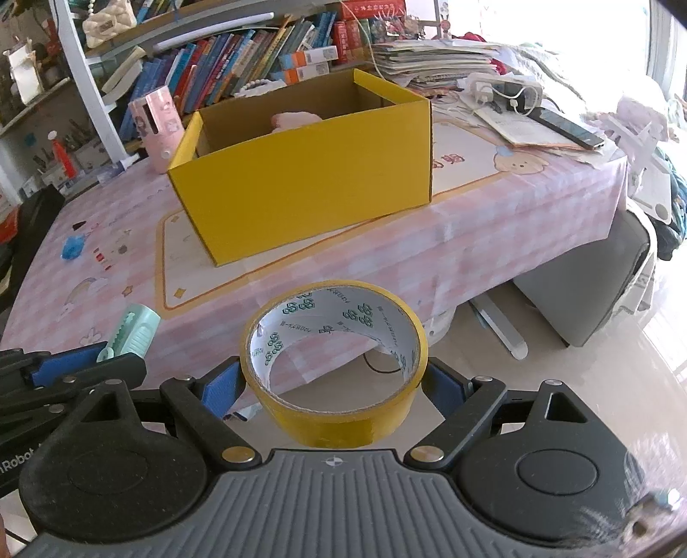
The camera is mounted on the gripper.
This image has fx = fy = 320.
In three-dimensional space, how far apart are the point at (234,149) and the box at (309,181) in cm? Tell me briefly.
Approximately 7.4 cm.
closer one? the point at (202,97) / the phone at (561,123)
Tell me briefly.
The phone at (561,123) sits closer.
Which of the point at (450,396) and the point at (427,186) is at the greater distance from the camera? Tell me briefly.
The point at (427,186) is the farther one.
